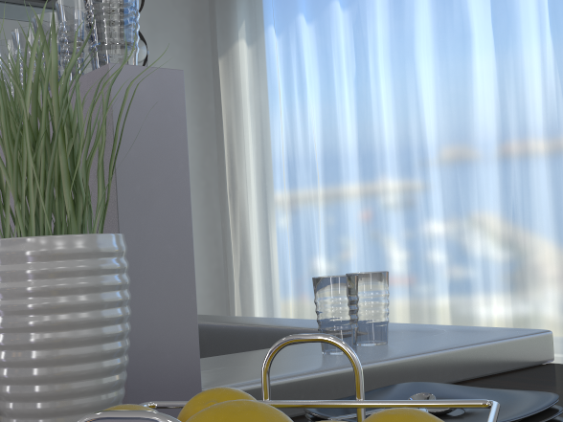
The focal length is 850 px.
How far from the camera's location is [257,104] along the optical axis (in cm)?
566

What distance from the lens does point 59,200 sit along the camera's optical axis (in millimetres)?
845

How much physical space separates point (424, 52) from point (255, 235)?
1.87 metres

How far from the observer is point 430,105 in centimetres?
446

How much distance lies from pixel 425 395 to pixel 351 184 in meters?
4.06

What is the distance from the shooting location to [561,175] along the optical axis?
386 centimetres

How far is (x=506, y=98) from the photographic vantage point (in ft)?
13.4

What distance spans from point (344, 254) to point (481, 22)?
1.58 metres

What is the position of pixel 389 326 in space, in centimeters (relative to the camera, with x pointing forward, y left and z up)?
(168, -21, -23)

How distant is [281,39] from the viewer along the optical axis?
543 centimetres

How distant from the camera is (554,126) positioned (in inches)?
153

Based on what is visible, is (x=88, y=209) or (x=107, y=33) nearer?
(x=88, y=209)

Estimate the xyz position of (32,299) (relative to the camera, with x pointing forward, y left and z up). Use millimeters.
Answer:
(787, 232, -82)

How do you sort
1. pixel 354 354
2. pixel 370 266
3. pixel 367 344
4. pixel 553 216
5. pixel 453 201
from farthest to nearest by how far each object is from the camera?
pixel 370 266 > pixel 453 201 > pixel 553 216 > pixel 367 344 > pixel 354 354

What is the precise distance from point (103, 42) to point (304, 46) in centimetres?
439

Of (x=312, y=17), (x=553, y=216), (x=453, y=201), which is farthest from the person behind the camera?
(x=312, y=17)

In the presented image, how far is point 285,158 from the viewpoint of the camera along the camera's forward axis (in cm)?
540

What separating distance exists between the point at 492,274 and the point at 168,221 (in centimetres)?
342

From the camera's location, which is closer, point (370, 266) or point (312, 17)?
point (370, 266)

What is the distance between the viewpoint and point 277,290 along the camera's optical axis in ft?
18.3

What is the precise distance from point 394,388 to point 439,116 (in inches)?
138

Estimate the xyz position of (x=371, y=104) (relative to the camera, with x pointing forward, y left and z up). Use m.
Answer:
(4.88, -0.51, 0.61)
